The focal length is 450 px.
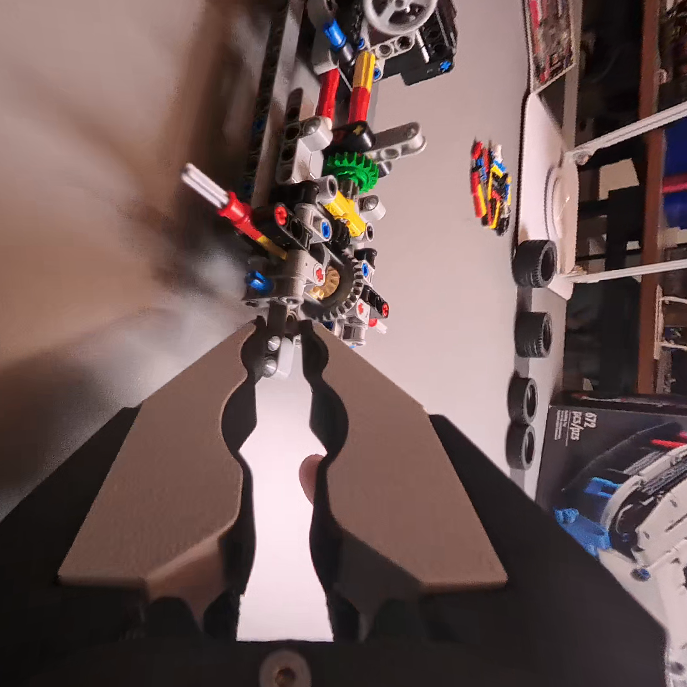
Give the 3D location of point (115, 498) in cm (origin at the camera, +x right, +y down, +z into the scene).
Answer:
(-3.9, 2.6, 6.9)

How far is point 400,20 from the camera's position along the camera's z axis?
0.169m

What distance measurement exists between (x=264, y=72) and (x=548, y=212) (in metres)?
0.416

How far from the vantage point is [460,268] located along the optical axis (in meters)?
0.340

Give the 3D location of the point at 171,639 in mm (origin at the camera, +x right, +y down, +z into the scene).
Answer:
(-21, 35, 49)

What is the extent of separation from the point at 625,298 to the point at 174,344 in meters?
1.817

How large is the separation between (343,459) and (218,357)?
0.045m

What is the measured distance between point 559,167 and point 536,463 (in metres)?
0.327

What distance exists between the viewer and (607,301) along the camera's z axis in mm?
1687

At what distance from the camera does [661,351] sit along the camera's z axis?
162.5cm

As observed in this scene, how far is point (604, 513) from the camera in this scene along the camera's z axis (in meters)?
0.472

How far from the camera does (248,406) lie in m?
0.101

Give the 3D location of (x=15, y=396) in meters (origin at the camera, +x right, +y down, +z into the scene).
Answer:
(-0.087, 0.014, 0.107)

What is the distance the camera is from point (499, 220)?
0.394 metres

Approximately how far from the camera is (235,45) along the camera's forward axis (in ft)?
0.554

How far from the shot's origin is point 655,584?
428mm
